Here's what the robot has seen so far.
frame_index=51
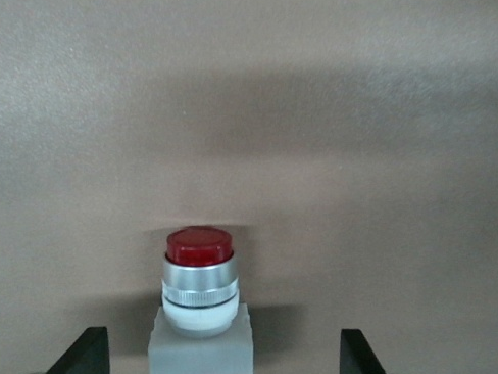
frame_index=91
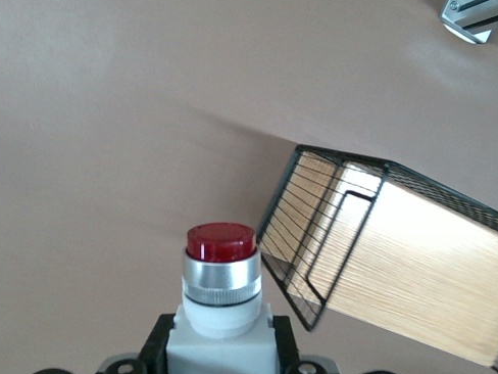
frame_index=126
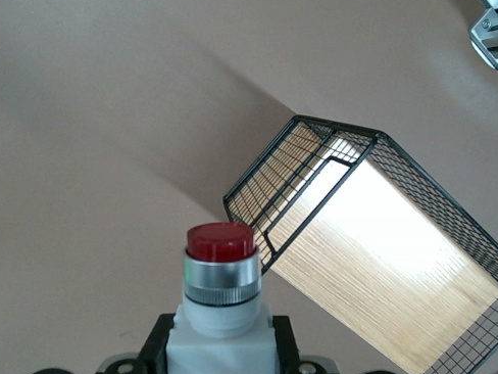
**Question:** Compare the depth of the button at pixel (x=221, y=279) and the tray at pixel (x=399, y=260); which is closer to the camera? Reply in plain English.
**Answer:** Of the tray at pixel (x=399, y=260) and the button at pixel (x=221, y=279), the one nearer the lens is the button.

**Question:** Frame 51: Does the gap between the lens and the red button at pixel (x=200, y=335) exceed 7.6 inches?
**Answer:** No.

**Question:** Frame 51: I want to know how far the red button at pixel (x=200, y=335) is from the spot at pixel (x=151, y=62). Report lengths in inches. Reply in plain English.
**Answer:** As the crow flies, the red button at pixel (x=200, y=335) to the spot at pixel (x=151, y=62) is 3.9 inches.

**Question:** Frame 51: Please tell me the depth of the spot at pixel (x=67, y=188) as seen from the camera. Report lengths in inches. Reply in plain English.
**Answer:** From the lens, the spot at pixel (x=67, y=188) is about 5.8 inches away.

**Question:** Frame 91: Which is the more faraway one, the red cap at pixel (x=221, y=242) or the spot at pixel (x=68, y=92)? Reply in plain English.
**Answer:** As for the red cap at pixel (x=221, y=242) and the spot at pixel (x=68, y=92), the farther away is the spot at pixel (x=68, y=92).

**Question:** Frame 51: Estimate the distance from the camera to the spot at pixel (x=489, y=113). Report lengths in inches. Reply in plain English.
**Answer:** The camera depth at the spot at pixel (x=489, y=113) is 6.1 inches.

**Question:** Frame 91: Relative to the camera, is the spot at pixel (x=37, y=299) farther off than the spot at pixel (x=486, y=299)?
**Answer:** Yes.

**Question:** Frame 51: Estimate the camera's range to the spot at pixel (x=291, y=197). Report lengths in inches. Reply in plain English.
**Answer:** Measured from the camera, the spot at pixel (x=291, y=197) is 6.1 inches away.

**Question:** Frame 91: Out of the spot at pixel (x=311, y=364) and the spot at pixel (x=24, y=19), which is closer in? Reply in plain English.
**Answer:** Checking the spot at pixel (x=311, y=364) against the spot at pixel (x=24, y=19), the one with less depth is the spot at pixel (x=311, y=364).

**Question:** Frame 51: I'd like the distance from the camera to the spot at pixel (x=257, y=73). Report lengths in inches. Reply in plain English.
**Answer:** Relative to the camera, the spot at pixel (x=257, y=73) sits at a depth of 5.7 inches.

